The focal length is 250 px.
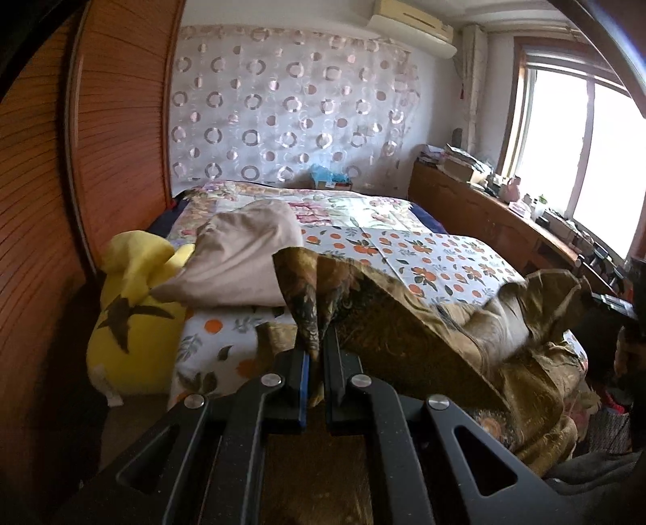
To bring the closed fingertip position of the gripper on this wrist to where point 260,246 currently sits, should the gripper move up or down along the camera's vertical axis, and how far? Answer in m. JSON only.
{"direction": "up", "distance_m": 0.071}

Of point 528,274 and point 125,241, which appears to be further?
point 528,274

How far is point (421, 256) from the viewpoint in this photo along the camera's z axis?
0.434 metres

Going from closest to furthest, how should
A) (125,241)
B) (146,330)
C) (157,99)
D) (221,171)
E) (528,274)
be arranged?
(146,330) < (125,241) < (157,99) < (528,274) < (221,171)

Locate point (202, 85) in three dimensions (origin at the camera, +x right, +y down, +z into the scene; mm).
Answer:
(-864, -1422, 1355)

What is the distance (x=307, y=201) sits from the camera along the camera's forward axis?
132.8 cm

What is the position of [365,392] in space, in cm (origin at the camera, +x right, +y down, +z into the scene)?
(1.5, 3.8, 7.1)

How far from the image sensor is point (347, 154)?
1970 mm

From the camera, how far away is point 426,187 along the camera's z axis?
1.990m

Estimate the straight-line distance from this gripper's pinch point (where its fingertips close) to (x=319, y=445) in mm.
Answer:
94

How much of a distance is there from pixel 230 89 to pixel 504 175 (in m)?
2.279

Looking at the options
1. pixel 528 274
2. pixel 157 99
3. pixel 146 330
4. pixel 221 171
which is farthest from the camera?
pixel 221 171

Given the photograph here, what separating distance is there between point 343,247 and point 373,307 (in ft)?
0.952

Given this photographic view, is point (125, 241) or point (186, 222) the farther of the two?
point (186, 222)

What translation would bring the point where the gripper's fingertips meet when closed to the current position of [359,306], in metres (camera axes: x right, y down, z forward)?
(0.023, -0.017, 0.002)

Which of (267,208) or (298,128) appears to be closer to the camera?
(267,208)

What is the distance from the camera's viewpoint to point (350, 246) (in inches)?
16.63

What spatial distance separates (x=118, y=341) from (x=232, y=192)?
1.103 meters

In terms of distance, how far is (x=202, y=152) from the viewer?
5.559 feet

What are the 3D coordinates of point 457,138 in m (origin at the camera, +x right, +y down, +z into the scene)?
(1.341, -1.273, 1.850)

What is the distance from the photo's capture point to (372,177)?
210.2cm

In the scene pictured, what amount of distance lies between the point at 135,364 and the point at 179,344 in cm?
15.3

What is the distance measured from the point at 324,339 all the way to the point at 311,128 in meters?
2.061

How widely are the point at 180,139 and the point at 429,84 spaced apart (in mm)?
2213

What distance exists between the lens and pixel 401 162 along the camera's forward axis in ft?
6.774

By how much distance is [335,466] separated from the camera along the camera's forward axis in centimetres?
14.0

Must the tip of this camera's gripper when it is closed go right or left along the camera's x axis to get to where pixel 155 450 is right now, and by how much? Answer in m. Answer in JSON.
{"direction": "left", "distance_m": 0.044}
